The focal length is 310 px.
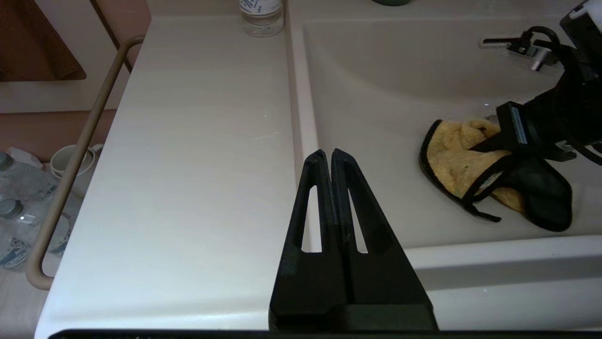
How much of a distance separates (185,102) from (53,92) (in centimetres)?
40.4

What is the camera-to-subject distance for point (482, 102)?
51.1 cm

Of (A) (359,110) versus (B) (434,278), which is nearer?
(B) (434,278)

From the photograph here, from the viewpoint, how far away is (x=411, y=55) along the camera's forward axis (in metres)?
0.454

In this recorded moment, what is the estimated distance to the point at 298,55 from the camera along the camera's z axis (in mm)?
368

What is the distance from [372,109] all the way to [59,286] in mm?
424

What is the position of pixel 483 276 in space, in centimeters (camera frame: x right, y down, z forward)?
(15.3, 8.7, 25.2)

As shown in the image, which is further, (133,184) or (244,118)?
(244,118)

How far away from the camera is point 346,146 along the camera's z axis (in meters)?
0.405

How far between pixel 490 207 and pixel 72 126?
82.5 cm

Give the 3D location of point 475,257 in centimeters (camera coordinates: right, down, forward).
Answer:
(13.2, 6.5, 22.9)

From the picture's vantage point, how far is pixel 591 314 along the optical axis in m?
0.269

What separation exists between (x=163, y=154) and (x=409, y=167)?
1.036 feet

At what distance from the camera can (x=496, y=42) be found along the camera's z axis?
454 mm

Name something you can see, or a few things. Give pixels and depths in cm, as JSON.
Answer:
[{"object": "mustard-yellow towel", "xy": [458, 157], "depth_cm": 39.3}, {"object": "rail", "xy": [75, 159], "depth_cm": 34.8}, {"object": "counter", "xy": [197, 156], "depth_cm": 33.6}]

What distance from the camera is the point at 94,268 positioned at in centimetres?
25.9

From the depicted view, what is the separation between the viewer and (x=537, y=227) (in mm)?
383

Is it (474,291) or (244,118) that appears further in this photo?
(244,118)
